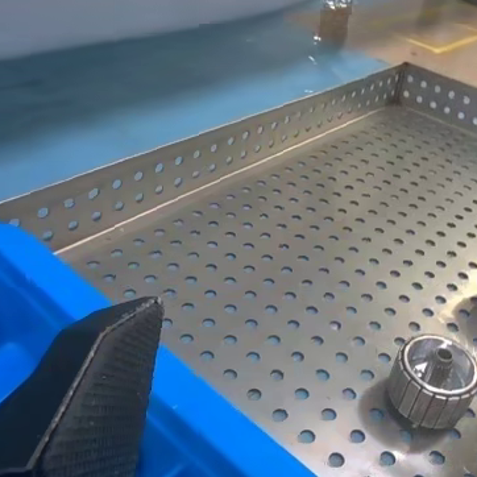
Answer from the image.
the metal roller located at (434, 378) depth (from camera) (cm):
22.1
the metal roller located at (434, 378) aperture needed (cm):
3.4
